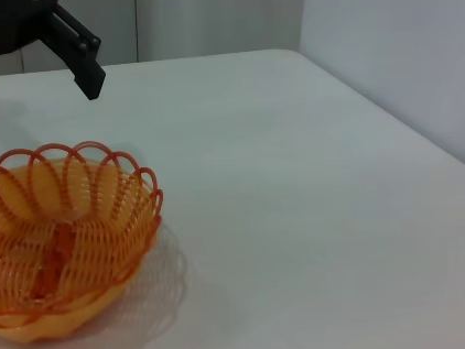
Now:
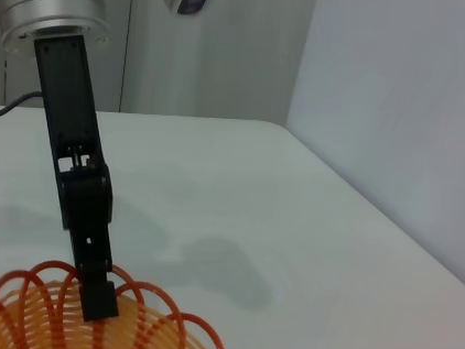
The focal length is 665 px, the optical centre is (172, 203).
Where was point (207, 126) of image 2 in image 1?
[216, 64]
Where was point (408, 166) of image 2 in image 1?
[423, 74]
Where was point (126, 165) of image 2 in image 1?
[137, 115]
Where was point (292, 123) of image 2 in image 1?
[303, 48]
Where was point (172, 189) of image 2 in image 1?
[185, 133]
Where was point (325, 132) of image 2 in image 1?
[337, 52]
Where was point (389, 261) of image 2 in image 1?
[412, 173]
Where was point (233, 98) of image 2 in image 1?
[245, 32]
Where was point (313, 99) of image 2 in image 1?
[321, 20]
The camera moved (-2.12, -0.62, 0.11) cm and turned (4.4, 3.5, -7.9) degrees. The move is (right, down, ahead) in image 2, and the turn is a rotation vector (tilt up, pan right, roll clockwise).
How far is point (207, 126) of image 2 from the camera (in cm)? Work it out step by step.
Same point in image 1: (216, 64)
Lens distortion: small
With the camera's turn undone = (216, 64) rotated by (-4.4, -3.5, 7.9) degrees = (190, 121)
Parallax in x = 190 - 207 = -17 px
Pixels from centre = 190 - 172 = 18 px
Depth = (focal length * move right - pixels from centre * move ahead) / parallax = (665 * (-2.12) - 18 * 0.11) / (-17) = (-1409.8 - 1.98) / (-17) = -1411.78 / (-17) = 83.0 cm
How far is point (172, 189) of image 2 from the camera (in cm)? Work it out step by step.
Same point in image 1: (185, 133)
Lens distortion: small
With the camera's turn undone = (185, 133) rotated by (-4.4, -3.5, 7.9) degrees = (150, 184)
Parallax in x = 150 - 172 = -22 px
Pixels from centre = 150 - 172 = -22 px
Depth = (focal length * move right - pixels from centre * move ahead) / parallax = (665 * (-2.12) - (-22) * 0.11) / (-22) = (-1409.8 - (-2.42)) / (-22) = -1407.38 / (-22) = 64.0 cm
